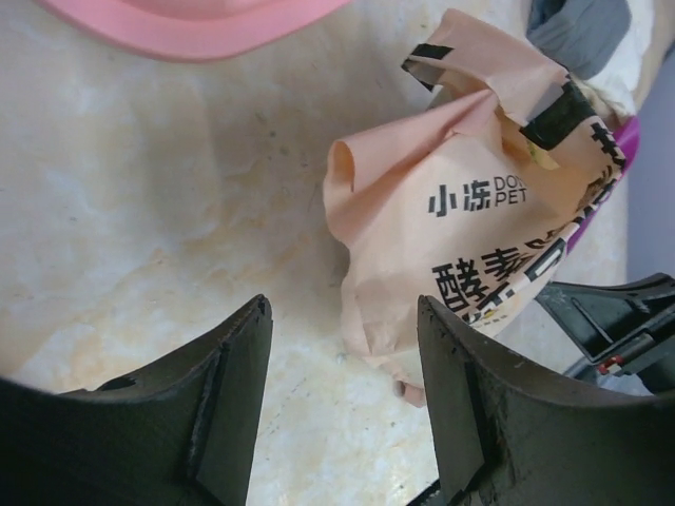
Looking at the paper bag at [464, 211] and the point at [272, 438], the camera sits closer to the paper bag at [464, 211].
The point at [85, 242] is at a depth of 20.0 cm.
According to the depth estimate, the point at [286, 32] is 16.7 cm from the camera.
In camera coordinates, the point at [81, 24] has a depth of 12.5 cm.
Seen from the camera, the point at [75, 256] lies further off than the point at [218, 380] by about 10.9 cm.
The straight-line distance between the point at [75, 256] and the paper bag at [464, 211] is 18.5 cm.
